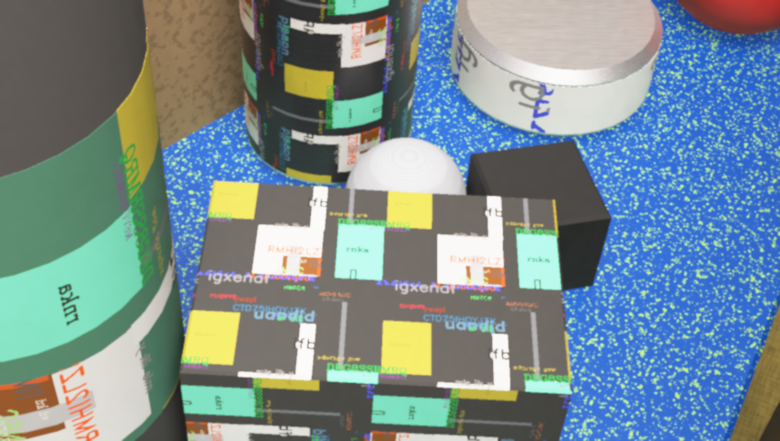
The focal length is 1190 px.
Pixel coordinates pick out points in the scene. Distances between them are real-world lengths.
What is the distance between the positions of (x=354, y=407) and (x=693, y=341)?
0.144 meters

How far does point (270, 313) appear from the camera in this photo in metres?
0.340

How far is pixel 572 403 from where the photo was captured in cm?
39.8

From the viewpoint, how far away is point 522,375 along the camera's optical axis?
0.330 metres

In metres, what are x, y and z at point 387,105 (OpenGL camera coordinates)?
(-0.001, 0.042, -0.437)

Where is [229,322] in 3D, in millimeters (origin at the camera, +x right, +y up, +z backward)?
(-45, -29, -337)

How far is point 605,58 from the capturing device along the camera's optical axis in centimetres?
46.7

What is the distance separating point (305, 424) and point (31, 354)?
89 mm

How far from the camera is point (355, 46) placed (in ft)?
1.338

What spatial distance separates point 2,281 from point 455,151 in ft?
0.807

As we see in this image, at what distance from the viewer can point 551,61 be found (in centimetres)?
46.4

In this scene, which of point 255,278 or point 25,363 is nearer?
point 25,363

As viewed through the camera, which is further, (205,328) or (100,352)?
(205,328)

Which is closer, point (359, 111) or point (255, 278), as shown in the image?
point (255, 278)

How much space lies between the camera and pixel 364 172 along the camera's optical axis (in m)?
0.414

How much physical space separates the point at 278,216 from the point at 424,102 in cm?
14.8

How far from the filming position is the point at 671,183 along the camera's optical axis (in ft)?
1.548

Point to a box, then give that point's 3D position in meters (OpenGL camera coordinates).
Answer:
(375,318), at (-0.004, -0.028, -0.341)
